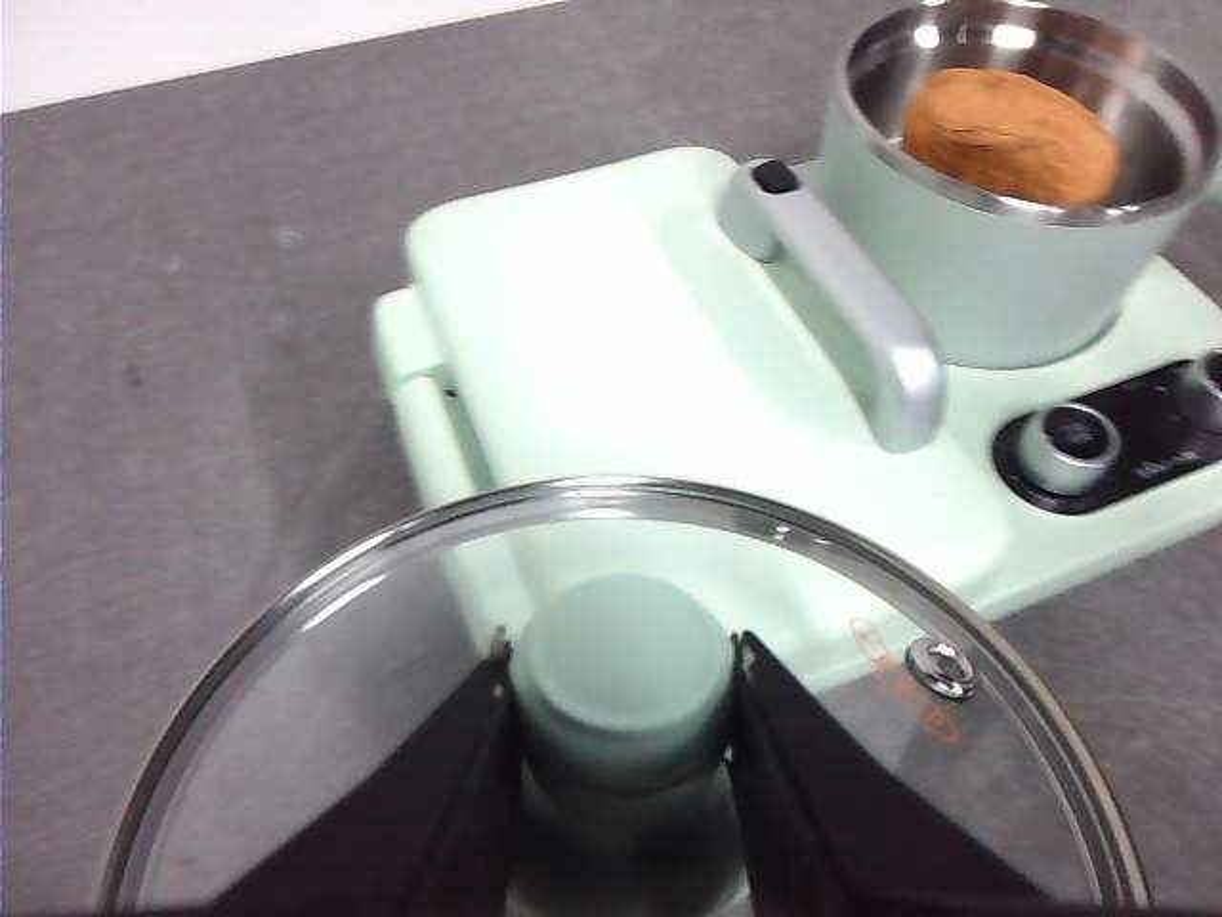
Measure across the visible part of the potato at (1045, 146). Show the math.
Actual size ≈ 8.9 cm
Edges: (912, 100), (1117, 172)
Size in the image = sqrt((1117 - 912)^2 + (172 - 100)^2) = 217 px
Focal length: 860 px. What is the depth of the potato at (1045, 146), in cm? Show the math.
Depth = focal length * actual size / size in the image = 860 * 8.9 / 217 = 35.3 cm
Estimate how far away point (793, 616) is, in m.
0.169
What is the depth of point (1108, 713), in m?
0.354
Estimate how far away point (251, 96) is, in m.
0.600
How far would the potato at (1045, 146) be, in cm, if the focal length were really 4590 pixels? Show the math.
Depth = focal length * actual size / size in the image = 4590 * 8.9 / 217 = 188.3 cm
